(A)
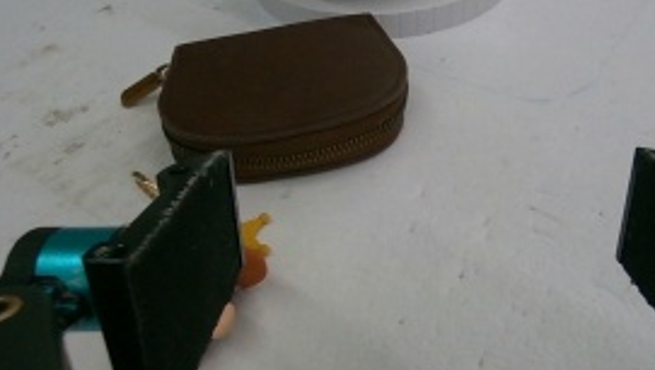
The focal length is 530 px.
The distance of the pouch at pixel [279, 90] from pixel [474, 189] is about 9.0 centimeters.
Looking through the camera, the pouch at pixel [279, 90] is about 22.3 centimeters away.
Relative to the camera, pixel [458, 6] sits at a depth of 29.5 centimeters.
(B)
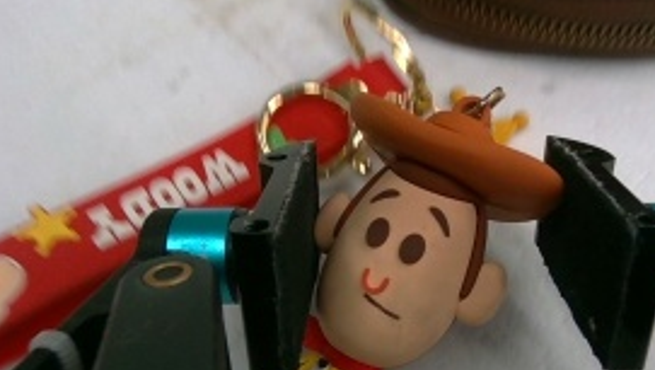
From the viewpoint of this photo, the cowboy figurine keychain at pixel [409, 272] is 7.6 centimeters away.
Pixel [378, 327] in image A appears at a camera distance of 16.9 centimeters.
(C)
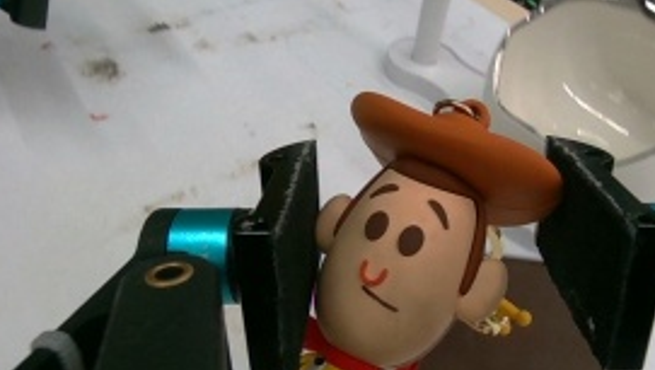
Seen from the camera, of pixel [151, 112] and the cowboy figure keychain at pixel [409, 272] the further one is pixel [151, 112].
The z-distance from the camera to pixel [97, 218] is 29.9 centimeters.
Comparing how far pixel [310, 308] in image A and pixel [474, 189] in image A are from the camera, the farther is pixel [474, 189] in image A.
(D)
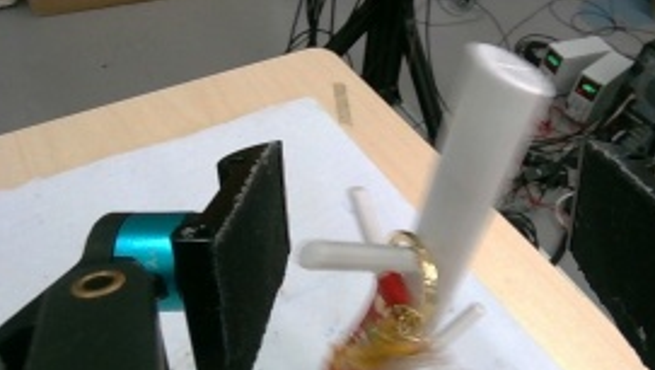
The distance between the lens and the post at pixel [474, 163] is 12.4 centimeters.
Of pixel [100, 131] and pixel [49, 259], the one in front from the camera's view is pixel [49, 259].
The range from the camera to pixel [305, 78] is 55.9 centimeters.
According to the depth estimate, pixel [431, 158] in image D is 48.5 centimeters from the camera.
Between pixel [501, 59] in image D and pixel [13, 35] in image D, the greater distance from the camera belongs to pixel [13, 35] in image D.
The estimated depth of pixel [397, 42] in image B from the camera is 13.9 centimeters.
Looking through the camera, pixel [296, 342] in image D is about 33.9 centimeters away.
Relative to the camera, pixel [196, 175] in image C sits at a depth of 32.6 centimeters.
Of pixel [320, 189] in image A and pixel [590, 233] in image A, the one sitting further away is pixel [320, 189] in image A.
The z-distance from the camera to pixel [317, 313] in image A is 17.6 centimeters.
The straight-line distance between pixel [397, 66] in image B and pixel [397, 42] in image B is 0.8 centimeters.
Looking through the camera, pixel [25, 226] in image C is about 29.4 centimeters away.
